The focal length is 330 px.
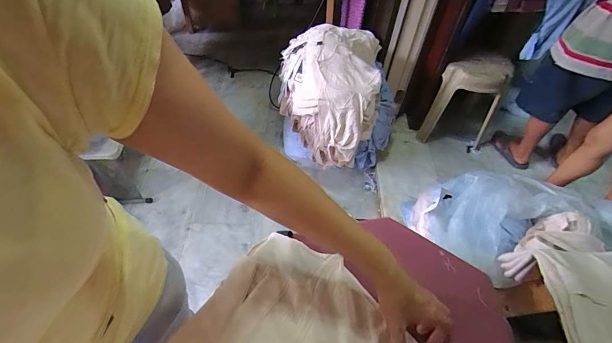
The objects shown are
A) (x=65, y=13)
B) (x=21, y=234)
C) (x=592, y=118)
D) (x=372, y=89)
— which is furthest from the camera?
(x=592, y=118)

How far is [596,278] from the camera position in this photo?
84.2 centimetres

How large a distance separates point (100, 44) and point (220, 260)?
1295 millimetres

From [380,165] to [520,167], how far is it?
2.287 ft

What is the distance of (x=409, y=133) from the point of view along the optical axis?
5.928 ft

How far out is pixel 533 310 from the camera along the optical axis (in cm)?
100.9

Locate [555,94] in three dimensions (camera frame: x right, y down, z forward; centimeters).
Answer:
(105.5, -32.9, 141.8)

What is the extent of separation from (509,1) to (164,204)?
1702mm

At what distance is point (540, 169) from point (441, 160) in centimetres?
45.9

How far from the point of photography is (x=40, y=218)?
20.3cm

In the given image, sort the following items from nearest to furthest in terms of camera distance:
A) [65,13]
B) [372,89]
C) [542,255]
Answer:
[65,13] → [542,255] → [372,89]

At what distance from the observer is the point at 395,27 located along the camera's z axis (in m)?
1.55

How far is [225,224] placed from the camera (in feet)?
4.87

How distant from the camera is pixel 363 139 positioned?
144.2cm

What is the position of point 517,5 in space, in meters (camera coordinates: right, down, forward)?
(0.831, -0.656, 1.297)

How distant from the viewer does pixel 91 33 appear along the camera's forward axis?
7.28 inches

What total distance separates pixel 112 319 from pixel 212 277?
100.2 centimetres

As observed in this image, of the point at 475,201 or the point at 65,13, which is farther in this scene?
the point at 475,201

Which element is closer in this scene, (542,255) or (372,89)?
(542,255)

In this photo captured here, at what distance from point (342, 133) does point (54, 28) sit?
124.9 cm

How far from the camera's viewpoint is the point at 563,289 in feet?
2.65

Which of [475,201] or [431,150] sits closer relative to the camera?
[475,201]

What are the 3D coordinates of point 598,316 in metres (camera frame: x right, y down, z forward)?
(0.655, 0.324, 0.774)
